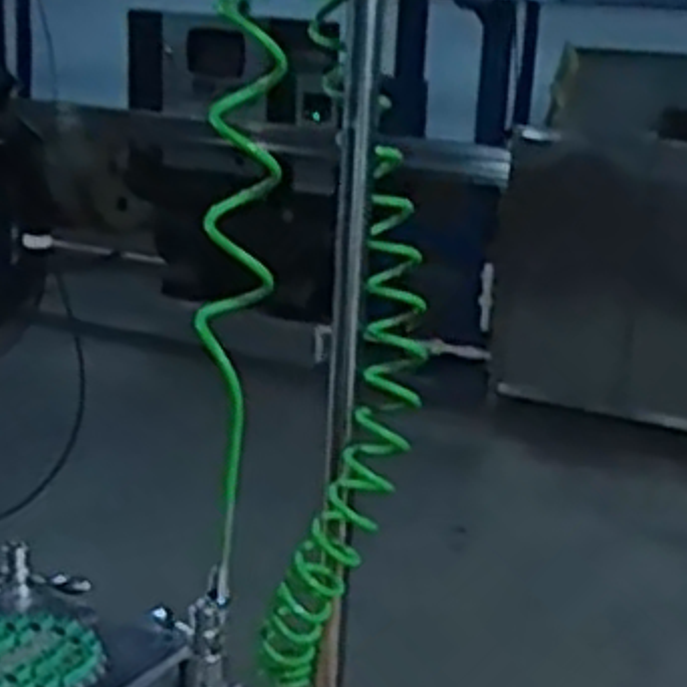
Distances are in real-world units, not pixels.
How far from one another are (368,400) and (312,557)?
0.538 ft

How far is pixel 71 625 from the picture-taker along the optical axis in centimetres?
83.2

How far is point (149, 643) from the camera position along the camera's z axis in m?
0.821

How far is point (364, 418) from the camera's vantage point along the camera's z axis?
1.118 meters

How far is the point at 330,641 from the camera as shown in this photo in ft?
3.900

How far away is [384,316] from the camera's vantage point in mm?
1129

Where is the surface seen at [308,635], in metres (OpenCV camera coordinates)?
(-0.035, 0.293, 1.176)

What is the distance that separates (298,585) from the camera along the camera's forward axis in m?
1.139

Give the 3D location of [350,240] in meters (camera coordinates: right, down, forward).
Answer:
(0.007, -0.091, 1.057)

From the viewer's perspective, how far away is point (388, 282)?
43.98 inches

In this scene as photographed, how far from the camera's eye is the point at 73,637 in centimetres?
81.2

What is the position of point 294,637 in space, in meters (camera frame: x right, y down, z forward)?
(-0.050, 0.297, 1.185)

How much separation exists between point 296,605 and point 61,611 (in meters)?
0.330

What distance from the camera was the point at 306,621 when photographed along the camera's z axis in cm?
115.3
